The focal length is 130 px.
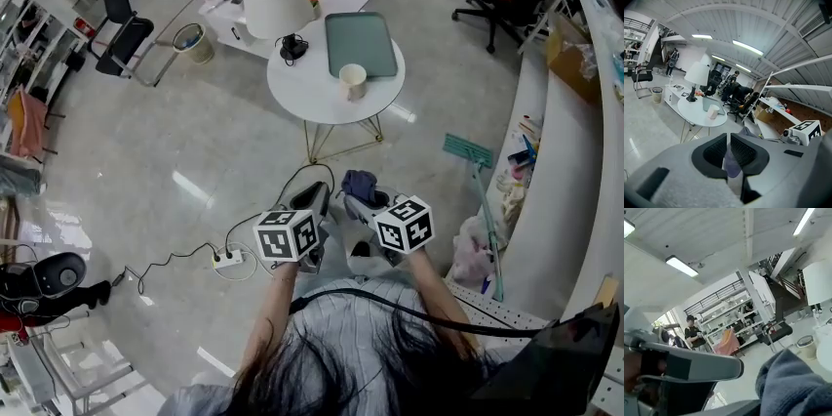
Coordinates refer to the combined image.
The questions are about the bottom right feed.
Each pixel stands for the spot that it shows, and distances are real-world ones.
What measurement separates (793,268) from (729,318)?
3.299 meters

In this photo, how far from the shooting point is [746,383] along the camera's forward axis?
82.57 inches

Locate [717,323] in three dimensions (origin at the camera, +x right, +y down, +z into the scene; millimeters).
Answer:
(-339, 382, 4314)

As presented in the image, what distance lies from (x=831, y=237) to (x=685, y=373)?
5.496 metres

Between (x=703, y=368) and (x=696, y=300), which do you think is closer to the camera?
(x=703, y=368)

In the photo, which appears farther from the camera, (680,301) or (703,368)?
(680,301)

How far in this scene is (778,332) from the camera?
189.3 centimetres

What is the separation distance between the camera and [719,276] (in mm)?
4659

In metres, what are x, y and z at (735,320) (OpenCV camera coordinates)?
(0.235, 0.266, 4.139)

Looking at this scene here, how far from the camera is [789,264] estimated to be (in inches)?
189.81

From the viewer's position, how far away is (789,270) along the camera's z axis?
4.870 meters

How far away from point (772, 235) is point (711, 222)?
1.891 m

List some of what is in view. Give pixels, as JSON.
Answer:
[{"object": "cloth", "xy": [792, 393]}]

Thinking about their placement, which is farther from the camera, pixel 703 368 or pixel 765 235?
pixel 765 235

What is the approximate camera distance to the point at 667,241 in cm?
241.0

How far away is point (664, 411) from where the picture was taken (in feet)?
0.439

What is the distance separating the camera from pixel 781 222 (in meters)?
2.933

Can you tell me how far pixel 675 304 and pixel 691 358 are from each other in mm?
5061
